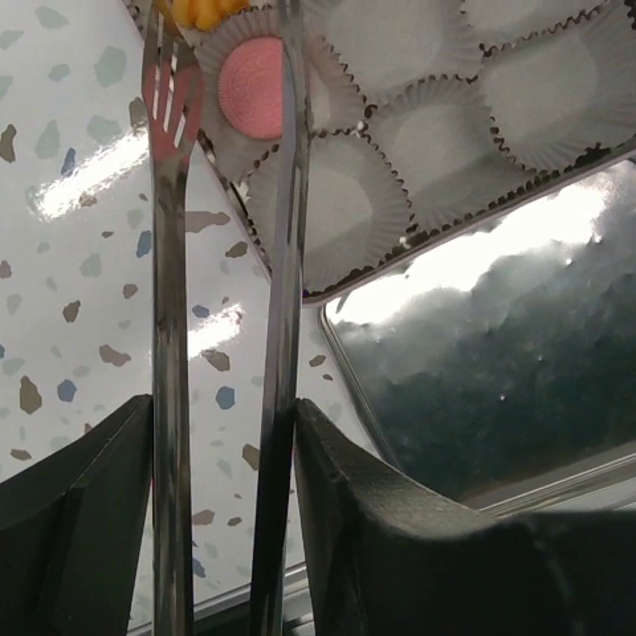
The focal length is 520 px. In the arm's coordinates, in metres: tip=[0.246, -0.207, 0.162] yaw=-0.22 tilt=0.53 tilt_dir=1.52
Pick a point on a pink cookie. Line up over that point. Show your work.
Pink cookie: pixel (253, 86)
Where the gripper would land: (258, 283)
Error right in the picture ~ -0.003 m
Error up in the picture ~ 0.100 m
Picture right, in the arm's axes = (cos(yaw), sin(yaw)) = (cos(-0.22), sin(-0.22)) = (0.976, -0.218)
Picture up, in the arm's axes = (-sin(yaw), cos(yaw)) = (0.218, 0.976)
Move = error right * picture right + error up * picture up = -0.003 * (0.976, -0.218) + 0.100 * (0.218, 0.976) = (0.019, 0.098) m
Target = tip + move = (0.246, -0.207) + (0.019, 0.098) = (0.265, -0.109) m
Length of the move = sqrt(0.019**2 + 0.098**2) = 0.100 m
Lined up to begin with (within 0.02 m)? 0.100 >= 0.02, so no
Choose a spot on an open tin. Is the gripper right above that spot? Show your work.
Open tin: pixel (481, 219)
Where the gripper would land: (258, 283)
Error right in the picture ~ 0.101 m
Error up in the picture ~ 0.043 m
Picture right, in the arm's axes = (cos(yaw), sin(yaw)) = (cos(-0.22), sin(-0.22)) = (0.976, -0.218)
Picture up, in the arm's axes = (-sin(yaw), cos(yaw)) = (0.218, 0.976)
Move = error right * picture right + error up * picture up = 0.101 * (0.976, -0.218) + 0.043 * (0.218, 0.976) = (0.108, 0.020) m
Target = tip + move = (0.246, -0.207) + (0.108, 0.020) = (0.354, -0.187) m
Length of the move = sqrt(0.108**2 + 0.020**2) = 0.110 m
Lined up (within 0.02 m)? 0.110 >= 0.02, so no
